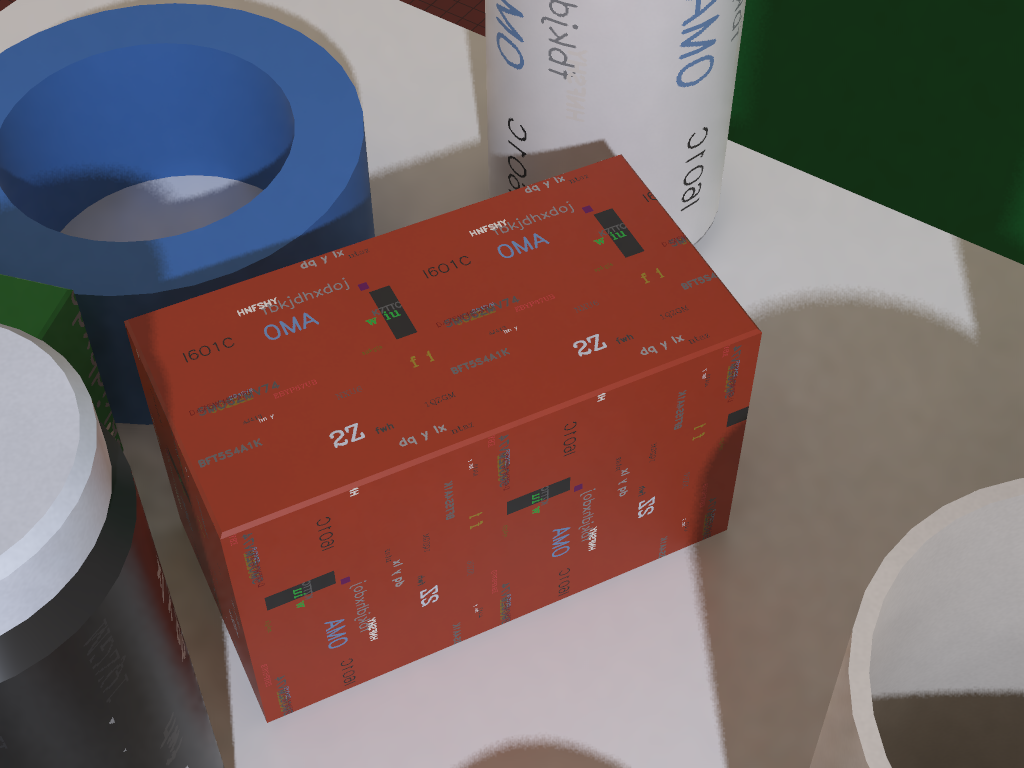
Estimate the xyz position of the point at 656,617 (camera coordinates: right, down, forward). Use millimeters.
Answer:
(34, 54, 366)

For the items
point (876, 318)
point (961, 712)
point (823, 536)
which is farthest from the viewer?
point (876, 318)

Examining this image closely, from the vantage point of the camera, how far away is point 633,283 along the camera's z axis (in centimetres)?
33.4

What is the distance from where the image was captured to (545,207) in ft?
1.144

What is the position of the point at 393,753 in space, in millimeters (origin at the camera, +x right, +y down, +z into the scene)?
(-26, 81, 344)

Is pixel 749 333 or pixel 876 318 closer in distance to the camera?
pixel 749 333

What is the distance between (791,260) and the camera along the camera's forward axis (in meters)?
0.440

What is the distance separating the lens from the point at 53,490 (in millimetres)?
219

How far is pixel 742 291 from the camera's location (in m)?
0.432

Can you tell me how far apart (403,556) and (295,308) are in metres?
0.056

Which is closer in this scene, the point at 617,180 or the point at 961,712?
the point at 961,712

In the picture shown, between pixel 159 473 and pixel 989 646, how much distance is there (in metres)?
0.206

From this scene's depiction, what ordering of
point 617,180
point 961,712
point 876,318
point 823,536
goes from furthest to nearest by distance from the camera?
point 876,318, point 823,536, point 617,180, point 961,712

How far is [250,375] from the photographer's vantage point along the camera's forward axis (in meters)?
0.318

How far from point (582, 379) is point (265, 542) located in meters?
0.071

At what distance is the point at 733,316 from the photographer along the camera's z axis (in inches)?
12.89

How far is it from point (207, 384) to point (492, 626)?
9.2 cm

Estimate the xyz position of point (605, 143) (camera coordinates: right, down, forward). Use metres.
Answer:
(0.023, -0.060, 0.395)

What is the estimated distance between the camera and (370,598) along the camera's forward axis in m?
0.330

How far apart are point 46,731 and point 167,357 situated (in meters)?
0.102

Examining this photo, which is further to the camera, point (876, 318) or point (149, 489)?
point (876, 318)

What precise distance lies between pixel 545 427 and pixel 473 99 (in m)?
0.196

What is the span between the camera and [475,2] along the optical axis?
2057 millimetres
